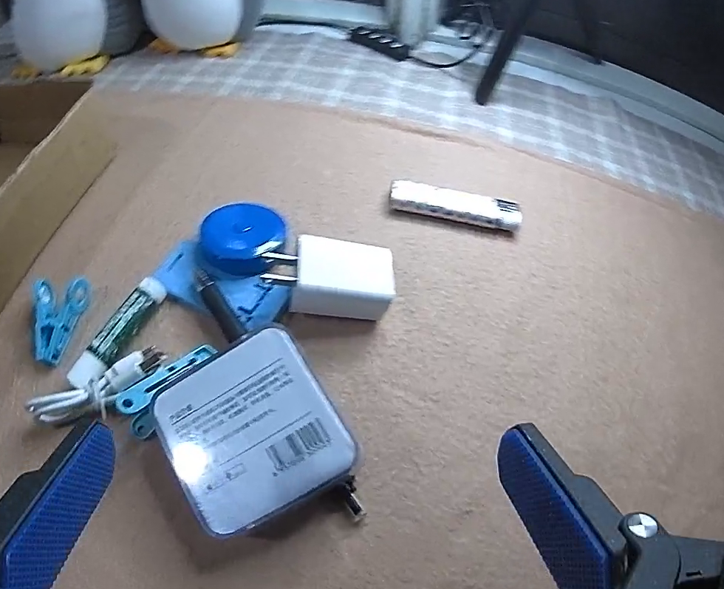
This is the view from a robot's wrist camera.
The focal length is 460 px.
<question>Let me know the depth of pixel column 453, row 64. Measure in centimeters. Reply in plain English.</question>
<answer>The estimated depth of pixel column 453, row 64 from the camera is 37.8 cm.</answer>
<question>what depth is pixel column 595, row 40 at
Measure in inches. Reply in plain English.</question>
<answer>The distance from the camera to pixel column 595, row 40 is 15.6 in.</answer>
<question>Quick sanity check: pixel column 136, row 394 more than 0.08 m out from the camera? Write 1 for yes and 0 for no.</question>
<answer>1</answer>
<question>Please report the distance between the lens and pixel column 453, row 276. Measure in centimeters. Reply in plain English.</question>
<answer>The distance from the camera to pixel column 453, row 276 is 25.3 cm.</answer>
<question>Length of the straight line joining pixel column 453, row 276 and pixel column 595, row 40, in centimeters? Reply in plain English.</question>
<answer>Pixel column 595, row 40 lies at a distance from pixel column 453, row 276 of about 36.6 cm.</answer>
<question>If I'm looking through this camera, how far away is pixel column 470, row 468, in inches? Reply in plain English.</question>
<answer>The estimated depth of pixel column 470, row 468 from the camera is 7.6 in.</answer>
